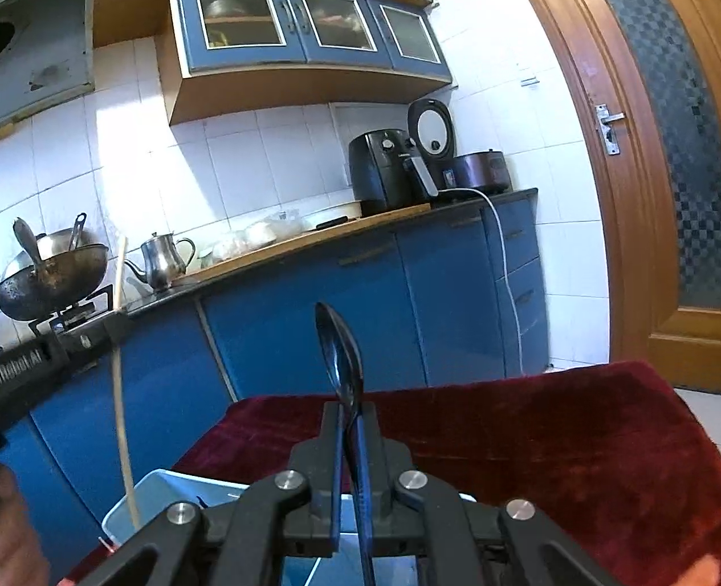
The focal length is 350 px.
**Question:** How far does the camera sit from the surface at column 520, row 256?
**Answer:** 118.6 centimetres

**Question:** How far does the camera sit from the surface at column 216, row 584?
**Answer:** 4.1 centimetres

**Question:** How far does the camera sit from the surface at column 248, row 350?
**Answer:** 61.3 centimetres

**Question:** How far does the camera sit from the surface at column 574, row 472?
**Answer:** 21.1 centimetres

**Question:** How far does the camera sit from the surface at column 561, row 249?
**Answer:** 121.9 centimetres

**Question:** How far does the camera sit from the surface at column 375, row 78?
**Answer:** 111.8 centimetres

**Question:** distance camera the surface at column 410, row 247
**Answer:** 85.0 centimetres

